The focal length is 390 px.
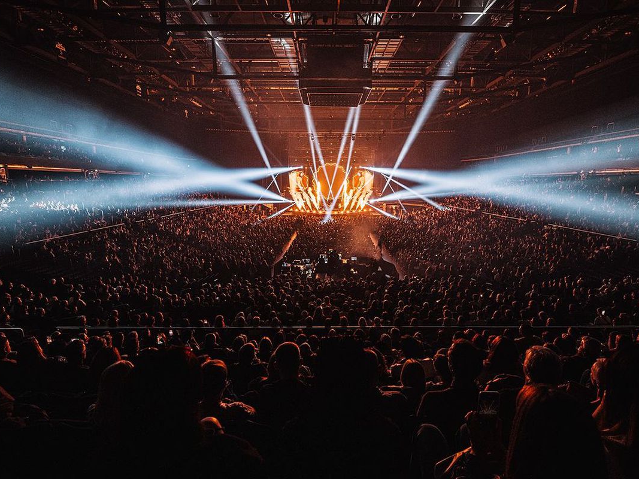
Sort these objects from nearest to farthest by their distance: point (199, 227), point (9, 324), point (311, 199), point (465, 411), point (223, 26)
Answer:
point (465, 411) < point (223, 26) < point (9, 324) < point (199, 227) < point (311, 199)

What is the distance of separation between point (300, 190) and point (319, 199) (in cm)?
186

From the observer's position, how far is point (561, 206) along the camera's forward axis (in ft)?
55.8

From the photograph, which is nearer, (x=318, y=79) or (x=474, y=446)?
(x=474, y=446)

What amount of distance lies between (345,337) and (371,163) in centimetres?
3364

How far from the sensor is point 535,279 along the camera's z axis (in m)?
11.3

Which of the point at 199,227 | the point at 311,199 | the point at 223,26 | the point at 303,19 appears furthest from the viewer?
the point at 311,199

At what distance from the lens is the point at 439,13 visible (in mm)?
8615

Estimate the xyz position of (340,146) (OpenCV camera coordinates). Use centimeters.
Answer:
(182, -794, 3352)

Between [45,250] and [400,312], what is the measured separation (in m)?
11.9

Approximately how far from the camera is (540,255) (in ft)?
44.3

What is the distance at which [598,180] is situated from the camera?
48.4 ft

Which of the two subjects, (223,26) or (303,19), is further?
(303,19)

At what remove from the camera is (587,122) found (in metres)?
14.5

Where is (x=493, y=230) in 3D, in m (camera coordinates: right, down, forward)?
(8.40, -0.42, 18.63)

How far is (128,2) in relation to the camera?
9710 millimetres

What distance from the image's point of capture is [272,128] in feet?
97.3

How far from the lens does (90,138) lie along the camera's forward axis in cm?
1663

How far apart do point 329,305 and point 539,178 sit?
15.5m

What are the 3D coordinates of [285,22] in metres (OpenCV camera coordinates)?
(-0.86, -5.61, 10.14)

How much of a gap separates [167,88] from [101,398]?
597 inches

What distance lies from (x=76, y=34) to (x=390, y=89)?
43.7ft
